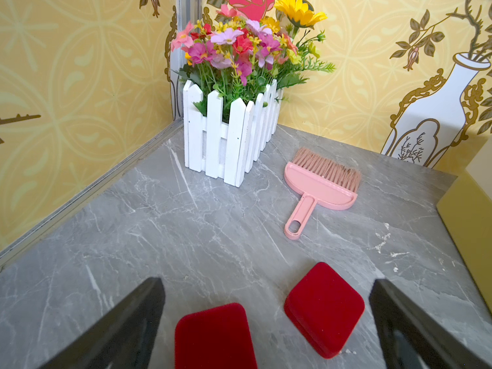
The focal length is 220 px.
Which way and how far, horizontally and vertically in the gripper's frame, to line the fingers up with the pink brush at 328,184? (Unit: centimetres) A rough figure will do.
Move 11 cm to the right and 10 cm down.
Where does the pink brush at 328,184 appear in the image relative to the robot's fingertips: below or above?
The pink brush at 328,184 appears above the robot's fingertips in the image.
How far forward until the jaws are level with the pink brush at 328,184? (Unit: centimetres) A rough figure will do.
Around 24 cm to go.
